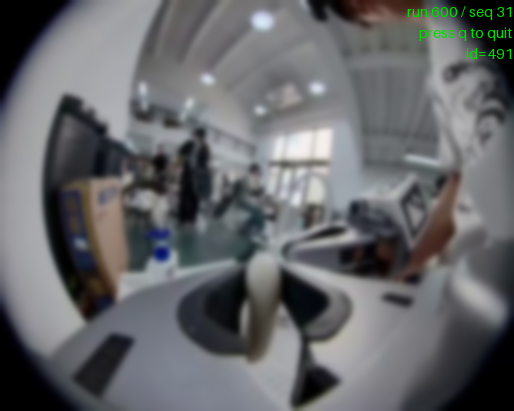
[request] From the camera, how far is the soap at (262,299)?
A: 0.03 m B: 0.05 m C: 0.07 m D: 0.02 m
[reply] C
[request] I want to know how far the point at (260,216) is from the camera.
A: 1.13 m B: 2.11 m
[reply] B
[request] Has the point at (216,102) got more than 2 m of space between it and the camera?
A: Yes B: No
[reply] A
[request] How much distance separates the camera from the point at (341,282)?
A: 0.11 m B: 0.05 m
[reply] B
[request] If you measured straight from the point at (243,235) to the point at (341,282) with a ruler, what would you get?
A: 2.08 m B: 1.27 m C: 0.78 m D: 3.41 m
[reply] A
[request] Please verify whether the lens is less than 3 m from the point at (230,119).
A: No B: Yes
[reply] A
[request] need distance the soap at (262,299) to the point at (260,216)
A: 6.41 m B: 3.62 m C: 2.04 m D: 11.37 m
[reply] C
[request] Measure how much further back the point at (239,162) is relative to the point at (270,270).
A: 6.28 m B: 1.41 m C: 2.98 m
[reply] A
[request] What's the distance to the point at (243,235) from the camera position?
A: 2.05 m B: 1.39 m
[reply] A
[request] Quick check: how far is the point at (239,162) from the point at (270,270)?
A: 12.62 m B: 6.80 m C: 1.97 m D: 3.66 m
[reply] B
